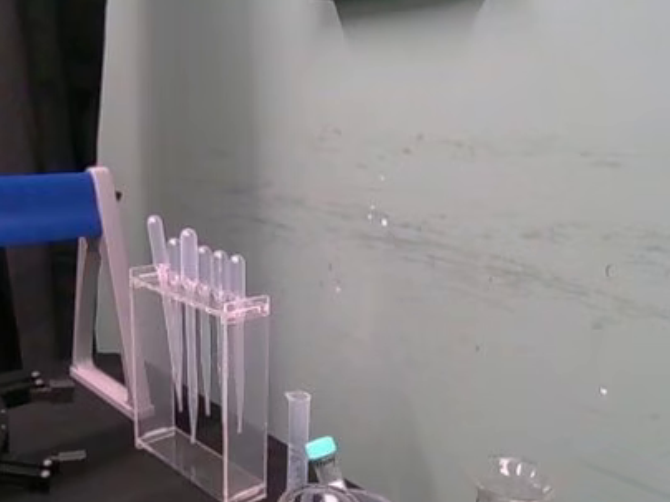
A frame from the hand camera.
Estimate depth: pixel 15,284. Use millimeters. 962
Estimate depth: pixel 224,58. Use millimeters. 1116
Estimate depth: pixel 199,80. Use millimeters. 1179
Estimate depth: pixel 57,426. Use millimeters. 680
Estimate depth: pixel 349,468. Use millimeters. 1006
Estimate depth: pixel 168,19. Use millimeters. 1231
